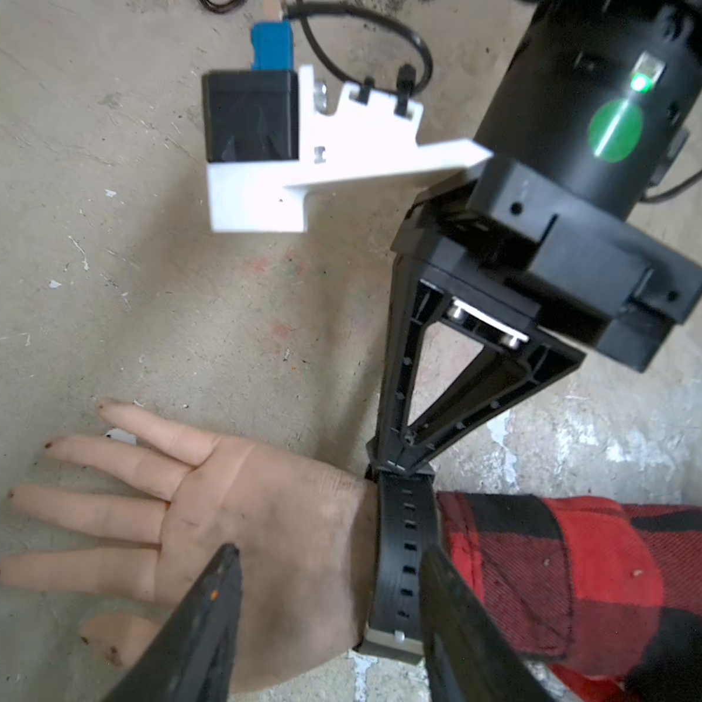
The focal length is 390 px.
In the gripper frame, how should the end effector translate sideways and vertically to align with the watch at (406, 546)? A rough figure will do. Move 3 cm right and 4 cm down.
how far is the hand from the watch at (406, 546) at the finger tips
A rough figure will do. 6 cm, roughly.
